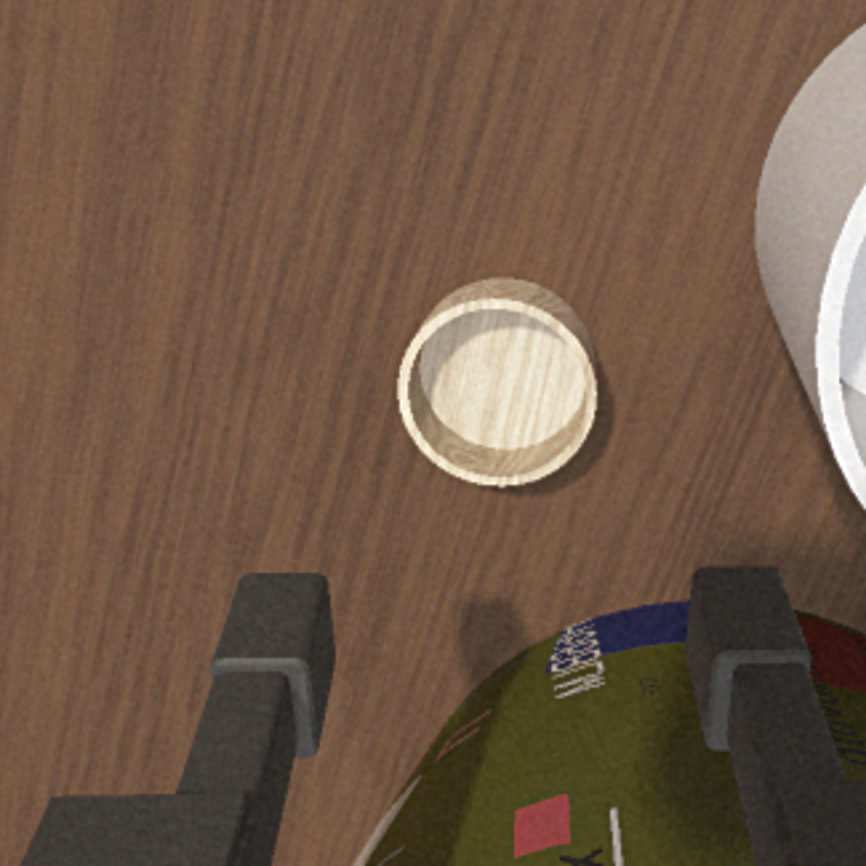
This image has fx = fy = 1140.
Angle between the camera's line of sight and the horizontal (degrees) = 66
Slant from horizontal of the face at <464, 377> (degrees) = 0
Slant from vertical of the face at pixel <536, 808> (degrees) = 10
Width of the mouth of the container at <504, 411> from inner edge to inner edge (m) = 0.032
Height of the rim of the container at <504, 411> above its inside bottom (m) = 0.013
